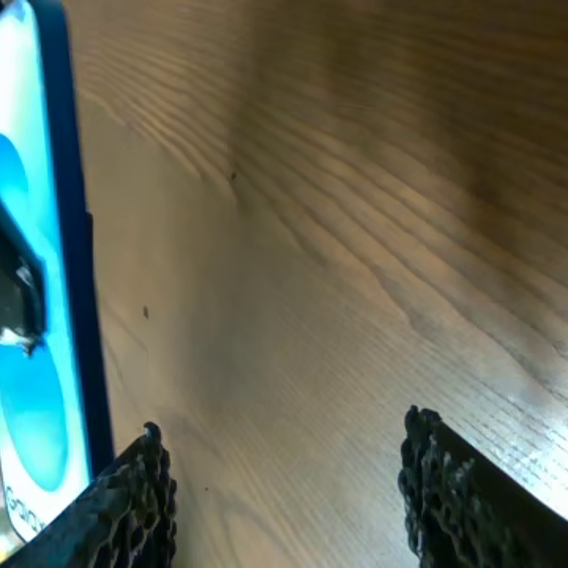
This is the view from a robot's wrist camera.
what's the side-to-side gap from the fingers to the phone at (10,73)
Answer:
6.2 cm left.
Robot self-check: advance 10 cm in gripper direction; still short of the phone at (10,73)? Reply YES or NO.
Answer:
NO
on the wrist cam picture how far up or down is the phone at (10,73) from where the fingers aim
Answer:
Move 6.6 cm up.
